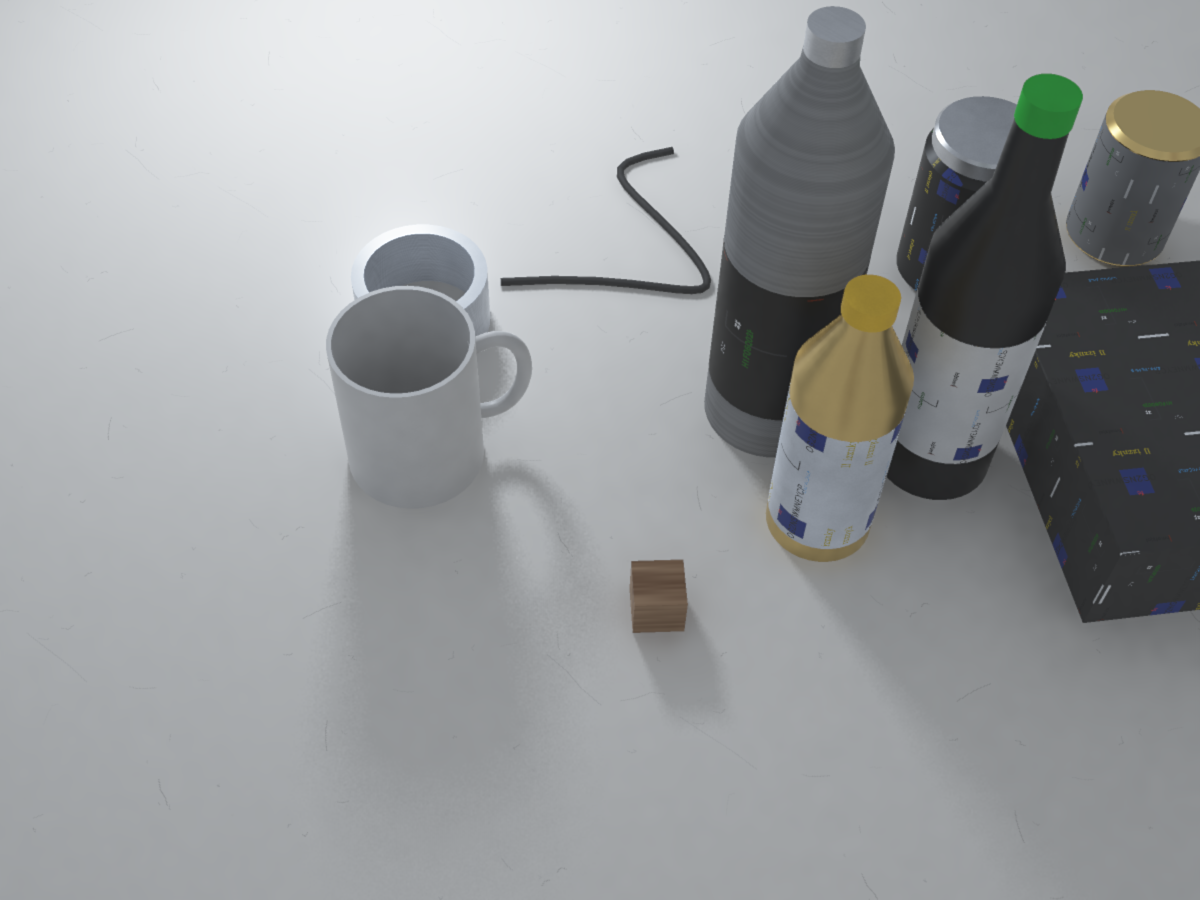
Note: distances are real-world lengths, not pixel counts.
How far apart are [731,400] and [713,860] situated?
0.293m

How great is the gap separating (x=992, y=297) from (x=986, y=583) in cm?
20.3

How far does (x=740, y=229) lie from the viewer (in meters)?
0.821

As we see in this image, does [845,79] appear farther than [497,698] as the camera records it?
No

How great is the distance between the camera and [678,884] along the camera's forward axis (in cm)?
78.0

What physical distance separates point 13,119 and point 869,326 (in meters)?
0.748

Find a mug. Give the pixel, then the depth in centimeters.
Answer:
[424, 425], 86.1 centimeters

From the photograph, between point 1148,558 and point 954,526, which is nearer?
point 1148,558

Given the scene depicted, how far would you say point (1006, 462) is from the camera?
958 mm

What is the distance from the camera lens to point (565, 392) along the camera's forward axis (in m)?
0.987

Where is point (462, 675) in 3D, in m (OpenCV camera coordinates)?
(-0.082, 0.134, 0.855)

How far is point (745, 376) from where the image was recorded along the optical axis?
902mm

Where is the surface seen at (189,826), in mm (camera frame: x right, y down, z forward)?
(-227, 208, 795)

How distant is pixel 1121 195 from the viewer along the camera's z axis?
1018 millimetres

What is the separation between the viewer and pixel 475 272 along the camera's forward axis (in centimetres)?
98.8

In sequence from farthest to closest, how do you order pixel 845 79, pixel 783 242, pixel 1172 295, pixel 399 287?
pixel 1172 295
pixel 399 287
pixel 783 242
pixel 845 79

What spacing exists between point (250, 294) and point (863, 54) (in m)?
0.553

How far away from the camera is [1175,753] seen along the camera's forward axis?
83.3 cm
